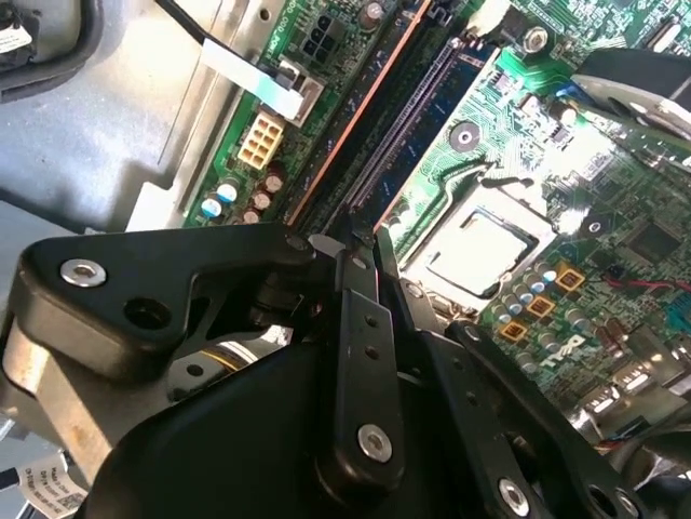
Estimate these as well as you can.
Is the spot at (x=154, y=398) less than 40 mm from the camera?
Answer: no
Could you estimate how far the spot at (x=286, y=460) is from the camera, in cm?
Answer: It's about 6.2 cm away.
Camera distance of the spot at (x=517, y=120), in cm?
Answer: It's about 16.3 cm away.
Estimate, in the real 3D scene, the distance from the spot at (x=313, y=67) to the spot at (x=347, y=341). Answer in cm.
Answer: About 10.6 cm.
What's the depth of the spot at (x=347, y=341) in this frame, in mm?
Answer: Its depth is about 83 mm.
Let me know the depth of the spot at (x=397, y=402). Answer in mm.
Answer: 74 mm or so.
